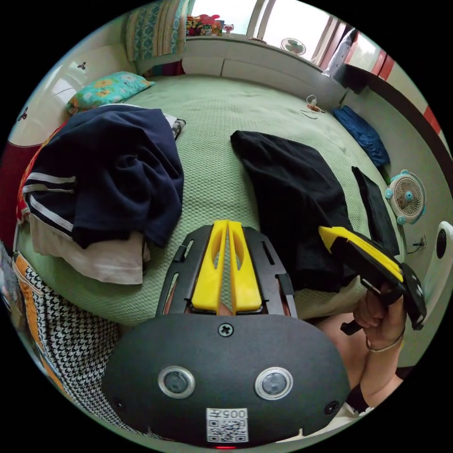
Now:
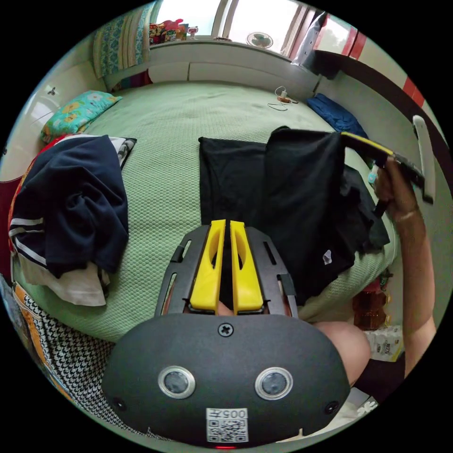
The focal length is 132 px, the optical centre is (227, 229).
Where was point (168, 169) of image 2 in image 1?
[223, 154]
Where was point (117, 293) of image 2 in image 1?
[158, 271]
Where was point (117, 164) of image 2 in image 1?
[172, 139]
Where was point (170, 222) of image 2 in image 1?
[228, 203]
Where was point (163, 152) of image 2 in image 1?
[216, 138]
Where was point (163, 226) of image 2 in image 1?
[221, 206]
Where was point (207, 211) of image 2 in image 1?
[264, 199]
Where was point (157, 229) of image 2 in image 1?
[215, 208]
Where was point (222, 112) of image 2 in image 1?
[263, 112]
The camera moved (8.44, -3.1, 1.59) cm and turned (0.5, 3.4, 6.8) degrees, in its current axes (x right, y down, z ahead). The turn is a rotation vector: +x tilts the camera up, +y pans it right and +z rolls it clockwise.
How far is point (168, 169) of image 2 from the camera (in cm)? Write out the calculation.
Same point in image 1: (223, 154)
Lens distortion: too large to triangulate
Depth ~ 25.7 cm
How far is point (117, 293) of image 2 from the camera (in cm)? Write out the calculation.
Same point in image 1: (158, 271)
Lens distortion: too large to triangulate
Depth ~ 17.2 cm
